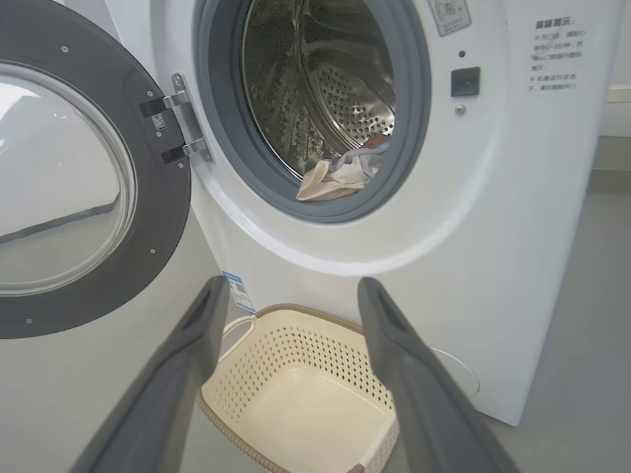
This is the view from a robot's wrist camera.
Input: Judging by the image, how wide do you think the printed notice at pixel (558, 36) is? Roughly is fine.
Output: 3 centimetres.
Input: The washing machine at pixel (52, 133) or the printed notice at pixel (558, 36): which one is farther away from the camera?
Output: The washing machine.
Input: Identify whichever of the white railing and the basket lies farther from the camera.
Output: The white railing.
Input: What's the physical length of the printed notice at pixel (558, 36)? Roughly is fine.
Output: 5 centimetres.
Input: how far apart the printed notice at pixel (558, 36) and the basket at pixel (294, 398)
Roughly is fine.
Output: 59 centimetres.
